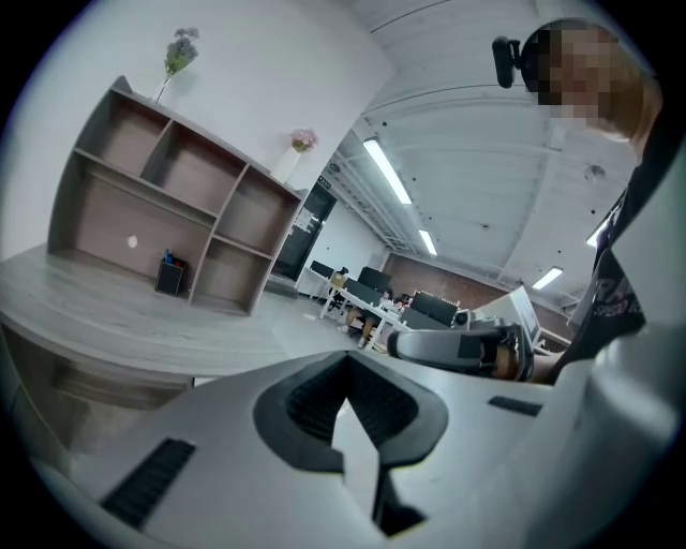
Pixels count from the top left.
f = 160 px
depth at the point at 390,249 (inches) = 147.3
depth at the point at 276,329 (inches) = 52.0
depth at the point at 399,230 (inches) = 107.9
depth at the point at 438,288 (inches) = 116.0
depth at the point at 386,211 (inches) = 89.1
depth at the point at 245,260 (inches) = 16.9
